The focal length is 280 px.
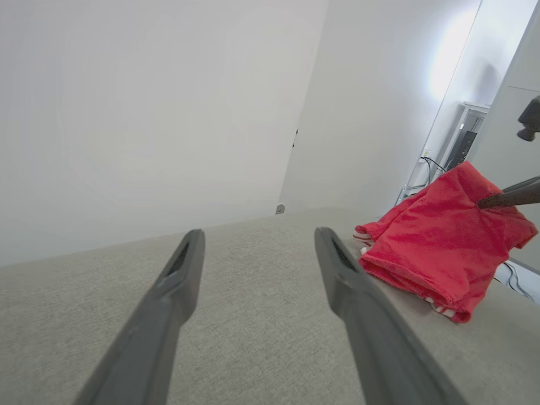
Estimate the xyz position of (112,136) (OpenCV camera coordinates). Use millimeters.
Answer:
(-234, -97, 397)

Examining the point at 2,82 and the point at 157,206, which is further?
the point at 157,206

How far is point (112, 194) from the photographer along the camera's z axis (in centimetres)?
42.9

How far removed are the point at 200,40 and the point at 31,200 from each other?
338 mm

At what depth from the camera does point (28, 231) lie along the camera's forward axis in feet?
1.179

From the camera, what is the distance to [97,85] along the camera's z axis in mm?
358

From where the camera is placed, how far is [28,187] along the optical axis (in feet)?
1.126

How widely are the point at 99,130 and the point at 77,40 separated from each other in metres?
0.117

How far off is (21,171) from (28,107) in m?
0.083

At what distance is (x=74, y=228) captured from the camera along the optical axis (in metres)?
0.405

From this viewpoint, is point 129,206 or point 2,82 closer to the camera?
point 2,82

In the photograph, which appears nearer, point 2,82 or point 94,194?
point 2,82

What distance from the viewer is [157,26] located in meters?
0.377

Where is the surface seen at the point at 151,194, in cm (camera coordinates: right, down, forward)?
(-20.9, -1.4, 48.0)

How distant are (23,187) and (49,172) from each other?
0.034 m

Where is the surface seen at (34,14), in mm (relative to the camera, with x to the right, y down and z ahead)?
(-262, -209, 278)

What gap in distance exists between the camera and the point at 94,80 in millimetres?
353

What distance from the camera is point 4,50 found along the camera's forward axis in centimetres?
27.5

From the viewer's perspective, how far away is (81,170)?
1.260 feet

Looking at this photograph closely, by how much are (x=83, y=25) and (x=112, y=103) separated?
3.89 inches

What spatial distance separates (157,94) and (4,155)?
0.697 ft
